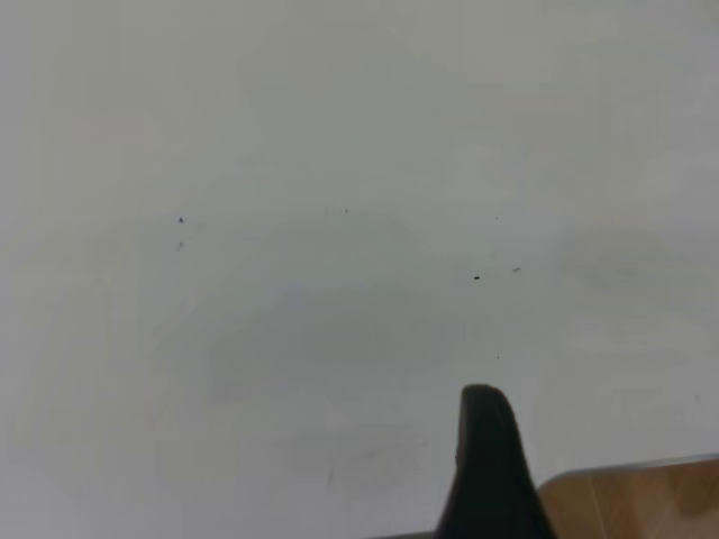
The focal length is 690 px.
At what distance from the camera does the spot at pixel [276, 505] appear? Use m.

0.41 m

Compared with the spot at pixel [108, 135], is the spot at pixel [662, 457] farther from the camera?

No

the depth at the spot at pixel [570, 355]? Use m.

0.45 m

